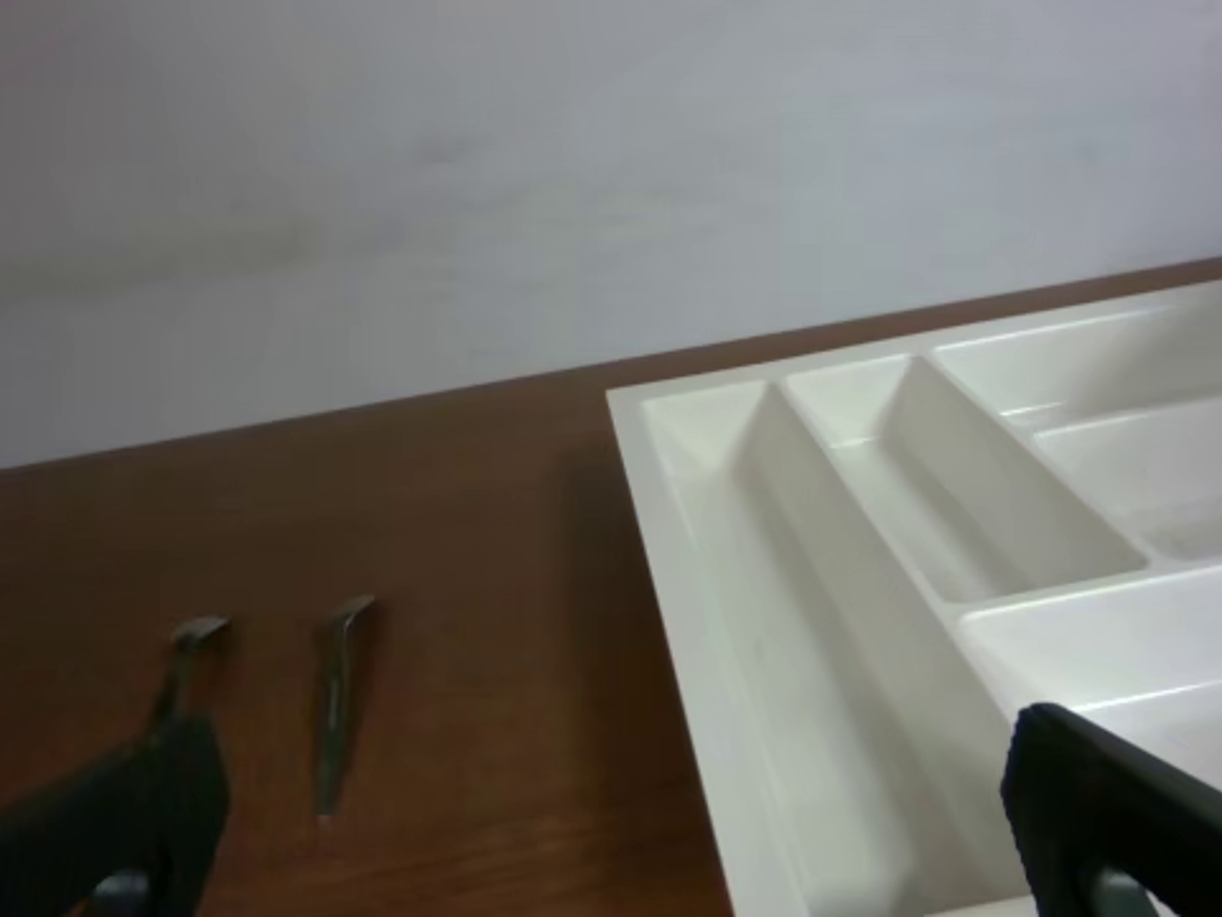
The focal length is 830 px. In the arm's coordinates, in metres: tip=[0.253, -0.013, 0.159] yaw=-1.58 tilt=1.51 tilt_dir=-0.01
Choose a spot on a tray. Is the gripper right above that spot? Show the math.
Tray: pixel (1080, 508)
Where the gripper would land: below the picture
Error right in the picture: about 0.164 m
Error up in the picture: about 0.202 m
Picture right, in the arm's axes = (cos(yaw), sin(yaw)) = (cos(-1.58), sin(-1.58)) = (-0.009, -1.000)
Picture up, in the arm's axes = (-sin(yaw), cos(yaw)) = (1.000, -0.009)
Move = error right * picture right + error up * picture up = 0.164 * (-0.009, -1.000) + 0.202 * (1.000, -0.009) = (0.201, -0.166) m
Goal = tip + move = (0.253, -0.013) + (0.201, -0.166) = (0.454, -0.179) m
Distance to move = sqrt(0.201^2 + (-0.166)^2) = 0.261 m
Lined up (within 0.02 m)? 0.261 >= 0.02, so no
